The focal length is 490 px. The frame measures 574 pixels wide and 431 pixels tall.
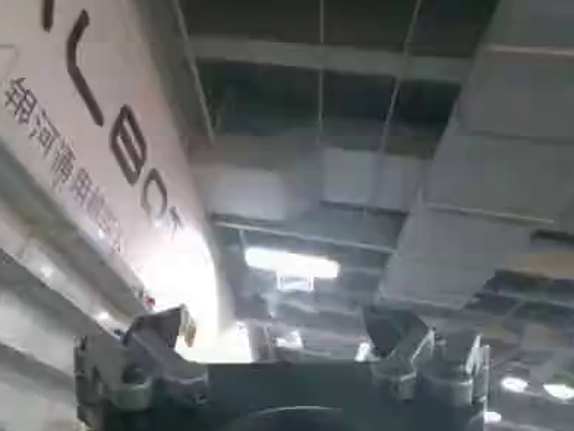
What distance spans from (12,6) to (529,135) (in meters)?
3.33

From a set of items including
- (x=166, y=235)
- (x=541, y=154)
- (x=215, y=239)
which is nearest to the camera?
(x=541, y=154)

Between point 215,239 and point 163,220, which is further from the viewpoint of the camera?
point 215,239

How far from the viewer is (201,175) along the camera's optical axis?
18.407ft

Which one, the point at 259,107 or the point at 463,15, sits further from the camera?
the point at 259,107

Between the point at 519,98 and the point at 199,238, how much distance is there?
4.13 metres

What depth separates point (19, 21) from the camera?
2.36 m

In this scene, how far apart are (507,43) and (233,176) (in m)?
3.28

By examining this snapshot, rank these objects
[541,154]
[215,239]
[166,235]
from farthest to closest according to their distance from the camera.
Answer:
1. [215,239]
2. [166,235]
3. [541,154]

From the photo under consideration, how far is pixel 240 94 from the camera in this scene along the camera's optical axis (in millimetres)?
5586

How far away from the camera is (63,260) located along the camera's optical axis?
3019mm

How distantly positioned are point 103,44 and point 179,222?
248.6 cm

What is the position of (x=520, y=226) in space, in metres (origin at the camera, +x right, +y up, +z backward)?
(2.113, -0.097, -4.541)

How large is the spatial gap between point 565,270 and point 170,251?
4.31 metres

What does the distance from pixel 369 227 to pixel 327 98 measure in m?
1.93

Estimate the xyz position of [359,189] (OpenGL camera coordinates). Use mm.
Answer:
(846, 306, -5820)

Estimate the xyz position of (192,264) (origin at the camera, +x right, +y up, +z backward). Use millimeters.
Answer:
(-1194, -613, -6047)

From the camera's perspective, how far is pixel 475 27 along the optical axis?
155.13 inches

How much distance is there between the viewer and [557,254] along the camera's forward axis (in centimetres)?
554.0

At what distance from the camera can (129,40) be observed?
3581mm

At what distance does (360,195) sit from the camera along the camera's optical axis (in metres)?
5.92

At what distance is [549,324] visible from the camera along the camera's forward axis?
705.7cm
